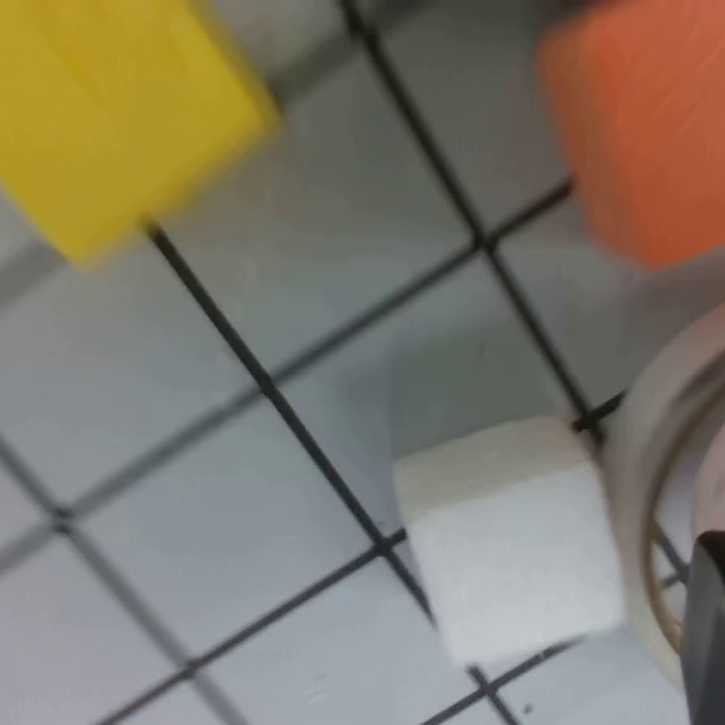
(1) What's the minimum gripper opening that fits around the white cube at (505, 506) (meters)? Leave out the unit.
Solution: 0.033
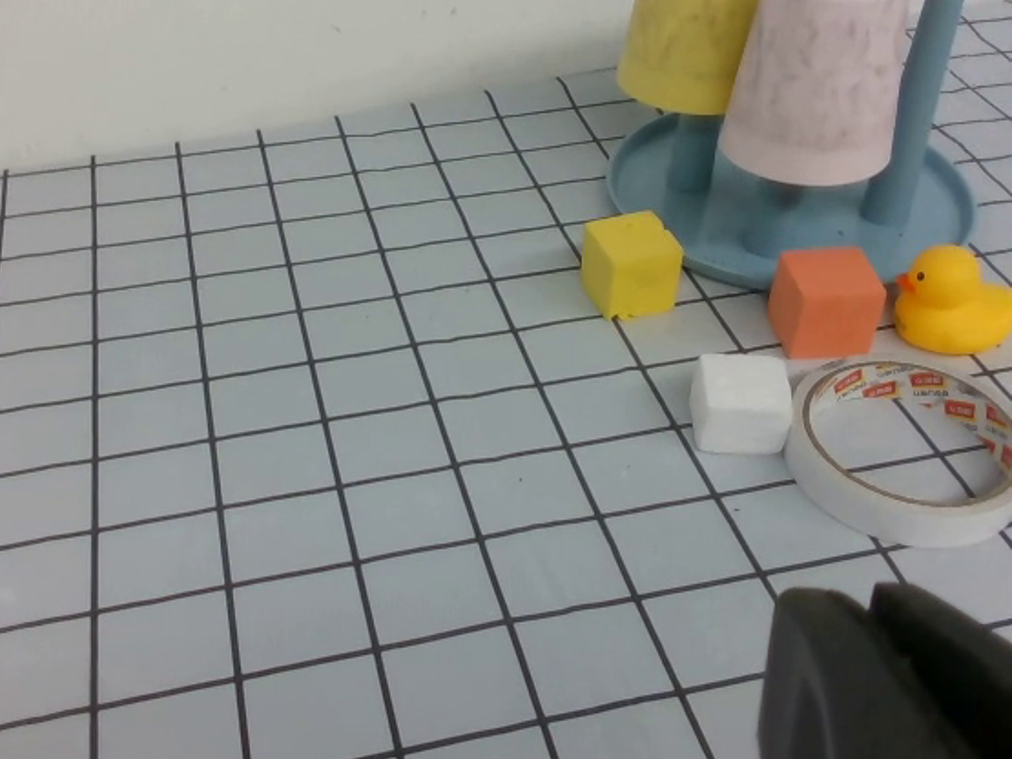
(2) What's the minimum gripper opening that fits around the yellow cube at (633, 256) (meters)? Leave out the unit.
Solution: 0.046
